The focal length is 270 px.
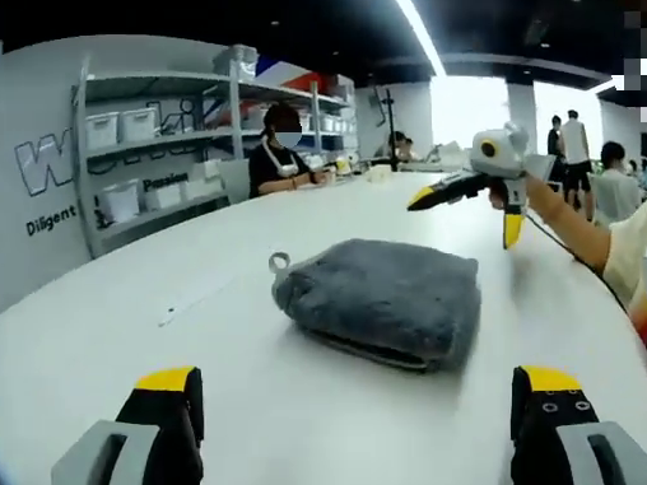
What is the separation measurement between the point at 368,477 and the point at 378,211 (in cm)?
69.1

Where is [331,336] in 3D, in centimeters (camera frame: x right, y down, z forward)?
(0.7, 9.0, 25.0)

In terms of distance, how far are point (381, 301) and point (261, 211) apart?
776mm

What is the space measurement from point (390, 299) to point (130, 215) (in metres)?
2.185

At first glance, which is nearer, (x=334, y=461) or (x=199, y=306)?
(x=334, y=461)

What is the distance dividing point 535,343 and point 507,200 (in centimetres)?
18.9

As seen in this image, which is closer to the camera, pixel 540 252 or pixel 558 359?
pixel 558 359

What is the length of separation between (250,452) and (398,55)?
215.49 inches

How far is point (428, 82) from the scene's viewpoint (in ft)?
15.241

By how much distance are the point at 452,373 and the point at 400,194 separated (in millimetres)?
917

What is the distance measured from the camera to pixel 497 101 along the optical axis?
410.7cm

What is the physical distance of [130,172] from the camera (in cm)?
198.9

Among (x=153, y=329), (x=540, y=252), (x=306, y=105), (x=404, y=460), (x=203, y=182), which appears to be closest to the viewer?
(x=404, y=460)

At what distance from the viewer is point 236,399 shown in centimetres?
18.8

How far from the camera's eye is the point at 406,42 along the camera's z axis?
3424mm

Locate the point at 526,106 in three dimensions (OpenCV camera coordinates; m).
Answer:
(3.985, -2.868, 3.805)

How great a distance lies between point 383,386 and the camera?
7.45 inches

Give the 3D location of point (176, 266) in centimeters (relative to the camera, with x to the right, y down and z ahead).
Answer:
(-30.3, 4.6, 49.5)

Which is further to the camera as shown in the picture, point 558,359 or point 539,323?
point 539,323

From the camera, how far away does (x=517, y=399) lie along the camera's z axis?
0.247 ft

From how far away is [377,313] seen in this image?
20.0 centimetres

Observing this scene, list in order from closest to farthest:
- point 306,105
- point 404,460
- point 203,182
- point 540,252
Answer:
point 404,460 < point 540,252 < point 203,182 < point 306,105

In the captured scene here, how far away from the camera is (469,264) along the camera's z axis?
27.8 centimetres
